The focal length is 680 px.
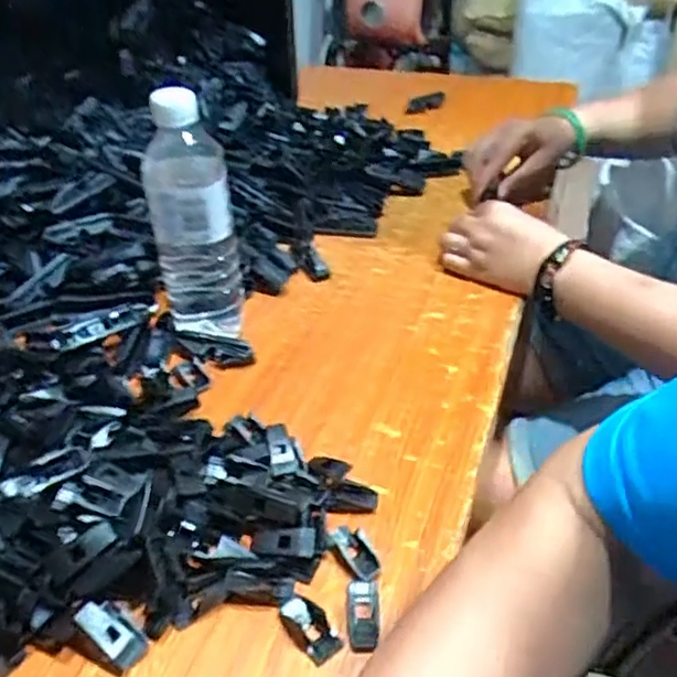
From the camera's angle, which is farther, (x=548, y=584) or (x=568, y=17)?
(x=568, y=17)

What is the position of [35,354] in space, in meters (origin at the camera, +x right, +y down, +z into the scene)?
(-0.260, 0.014, 0.585)

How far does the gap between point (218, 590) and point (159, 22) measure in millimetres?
916

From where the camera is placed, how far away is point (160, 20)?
103.9 cm

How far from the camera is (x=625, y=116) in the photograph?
0.823 m

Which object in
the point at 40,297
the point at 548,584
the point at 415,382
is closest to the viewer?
the point at 548,584

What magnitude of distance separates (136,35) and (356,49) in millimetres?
1891

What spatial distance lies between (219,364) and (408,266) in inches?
9.44

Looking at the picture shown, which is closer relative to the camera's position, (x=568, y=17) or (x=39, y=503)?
(x=39, y=503)

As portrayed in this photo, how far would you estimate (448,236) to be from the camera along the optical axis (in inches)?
27.22

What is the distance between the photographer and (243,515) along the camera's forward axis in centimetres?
43.7

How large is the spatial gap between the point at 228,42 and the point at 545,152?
0.543 metres

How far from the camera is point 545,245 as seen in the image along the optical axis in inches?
25.25

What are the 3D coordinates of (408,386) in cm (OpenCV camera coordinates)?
(5.8, 3.9, 56.0)

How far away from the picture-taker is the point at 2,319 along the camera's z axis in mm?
628

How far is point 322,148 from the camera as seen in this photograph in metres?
0.871

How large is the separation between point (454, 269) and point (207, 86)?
539 mm

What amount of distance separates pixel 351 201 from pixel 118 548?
512mm

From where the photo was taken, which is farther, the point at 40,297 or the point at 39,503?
the point at 40,297

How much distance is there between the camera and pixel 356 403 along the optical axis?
54.2 centimetres

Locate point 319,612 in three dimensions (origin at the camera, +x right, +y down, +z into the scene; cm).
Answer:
(-1.1, 15.8, 39.2)

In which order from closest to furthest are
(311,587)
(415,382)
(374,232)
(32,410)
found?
(311,587), (32,410), (415,382), (374,232)

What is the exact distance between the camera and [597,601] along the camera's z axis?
0.908 ft
